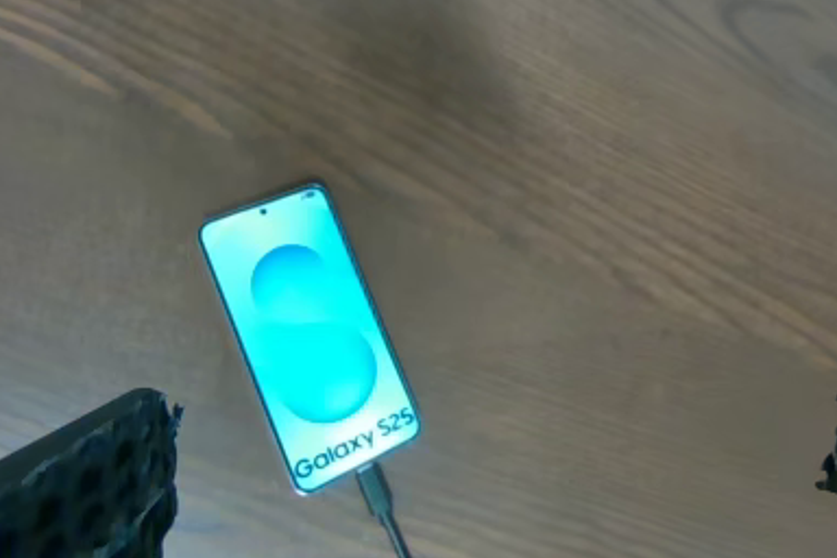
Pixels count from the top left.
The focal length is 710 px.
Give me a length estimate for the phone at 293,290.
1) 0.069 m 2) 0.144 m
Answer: 2
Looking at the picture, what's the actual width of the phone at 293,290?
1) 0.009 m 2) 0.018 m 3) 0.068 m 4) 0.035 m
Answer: 3
